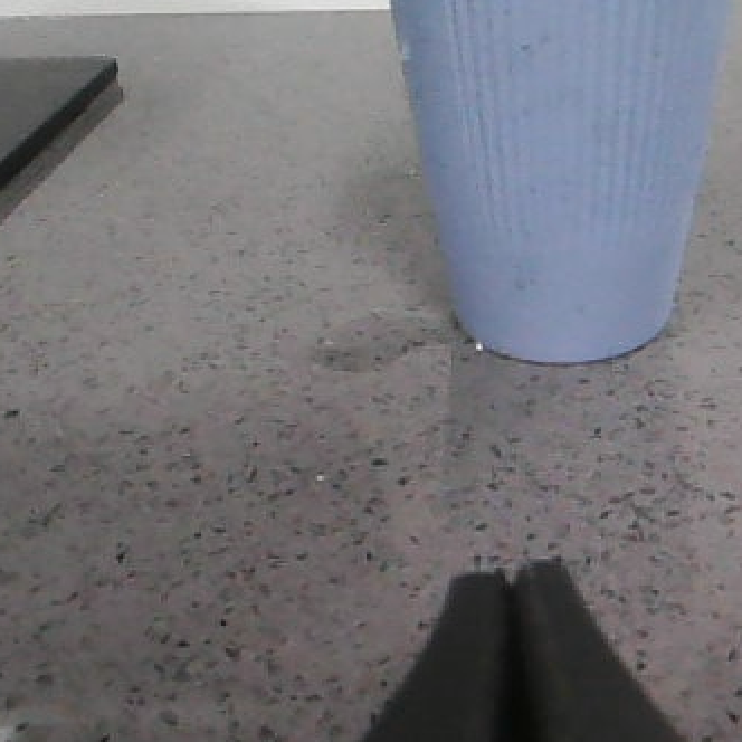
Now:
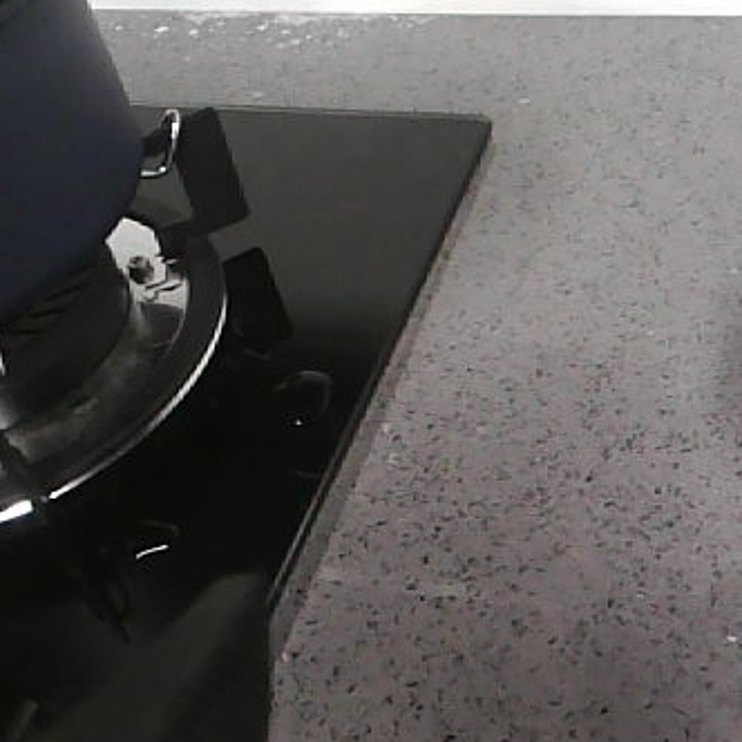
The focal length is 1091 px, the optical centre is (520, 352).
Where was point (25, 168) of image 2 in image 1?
out of view
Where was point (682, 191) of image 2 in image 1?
[314, 103]
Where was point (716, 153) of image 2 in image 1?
[349, 80]
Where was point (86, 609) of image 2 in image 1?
out of view
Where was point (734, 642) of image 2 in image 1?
[339, 368]
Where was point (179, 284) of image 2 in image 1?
out of view
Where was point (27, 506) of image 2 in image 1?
out of view
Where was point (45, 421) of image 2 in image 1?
out of view
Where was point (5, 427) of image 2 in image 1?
out of view
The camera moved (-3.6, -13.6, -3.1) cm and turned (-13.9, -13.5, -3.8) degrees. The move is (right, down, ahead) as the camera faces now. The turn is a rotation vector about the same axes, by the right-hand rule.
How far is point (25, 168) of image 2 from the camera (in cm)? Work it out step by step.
Same point in image 1: out of view, so can't triangulate
Depth ~ 29.4 cm
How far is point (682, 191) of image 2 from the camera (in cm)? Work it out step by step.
Same point in image 1: (314, 103)
Lens distortion: small
With the camera's turn undone = (314, 103) rotated by (13.9, 13.5, 3.8) degrees = (595, -198)
Disparity in y = -198 - 191 = -389 px
Pixels from centre = -198 - 352 = -550 px
Depth = (focal length * move down - pixels from centre * move ahead) / disparity = (1091 * (-13.6) - (-550) * (-3.1)) / (-389) = (-14837.6 - 1705) / (-389) = -16542.6 / (-389) = 42.5 cm
